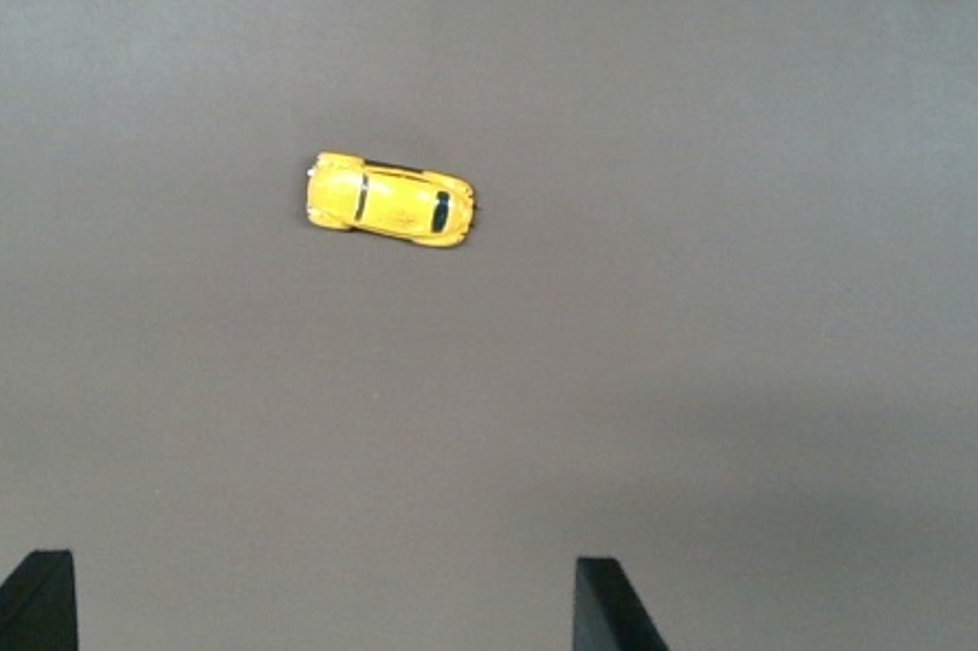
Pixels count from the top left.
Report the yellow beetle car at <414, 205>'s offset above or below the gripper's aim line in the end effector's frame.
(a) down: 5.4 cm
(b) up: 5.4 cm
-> (b) up: 5.4 cm
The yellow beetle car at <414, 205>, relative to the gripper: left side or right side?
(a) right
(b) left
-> (a) right
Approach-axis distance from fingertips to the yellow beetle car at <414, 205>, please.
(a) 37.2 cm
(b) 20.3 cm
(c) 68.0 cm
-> (a) 37.2 cm
